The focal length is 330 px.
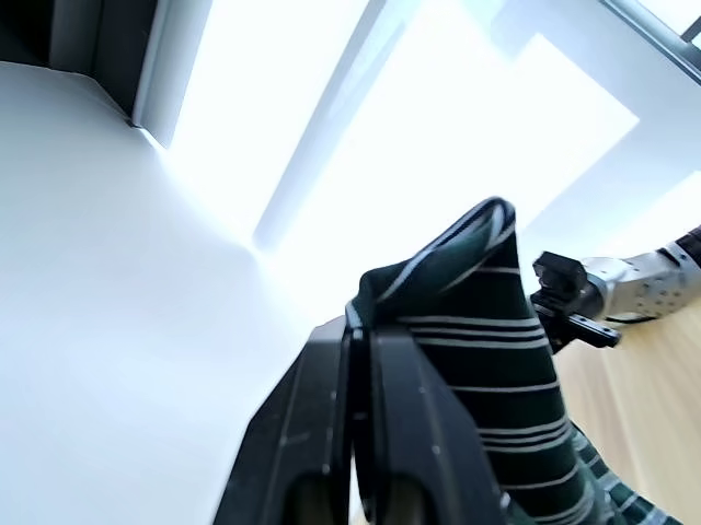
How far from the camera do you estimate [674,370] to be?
464 millimetres

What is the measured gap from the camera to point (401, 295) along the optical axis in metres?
0.095

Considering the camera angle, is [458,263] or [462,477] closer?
[462,477]

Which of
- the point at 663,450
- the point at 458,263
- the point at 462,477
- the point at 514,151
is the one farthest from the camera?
the point at 514,151

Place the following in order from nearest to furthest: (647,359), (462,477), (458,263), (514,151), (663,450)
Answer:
(462,477) < (458,263) < (663,450) < (647,359) < (514,151)

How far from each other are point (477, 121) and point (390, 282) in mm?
934

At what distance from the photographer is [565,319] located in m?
0.337

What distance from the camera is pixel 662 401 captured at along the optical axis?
439 millimetres

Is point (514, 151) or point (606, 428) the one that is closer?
point (606, 428)

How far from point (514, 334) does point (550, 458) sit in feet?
0.185

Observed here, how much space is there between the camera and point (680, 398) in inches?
16.60

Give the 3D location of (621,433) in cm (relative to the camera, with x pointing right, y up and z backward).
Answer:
(36.1, -20.2, -44.9)

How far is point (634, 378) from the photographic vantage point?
0.506m

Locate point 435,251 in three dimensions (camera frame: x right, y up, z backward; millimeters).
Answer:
(23, 10, -96)

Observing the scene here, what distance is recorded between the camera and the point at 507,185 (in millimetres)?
874

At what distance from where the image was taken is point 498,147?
86.1 centimetres

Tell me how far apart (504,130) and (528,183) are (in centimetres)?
14.7

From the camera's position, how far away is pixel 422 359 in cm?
7.2

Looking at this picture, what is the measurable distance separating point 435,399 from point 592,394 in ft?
2.107

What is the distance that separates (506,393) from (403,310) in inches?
1.83

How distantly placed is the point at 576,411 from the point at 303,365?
2.097 feet

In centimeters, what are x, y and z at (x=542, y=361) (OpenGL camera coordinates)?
(6.0, -2.4, -10.6)
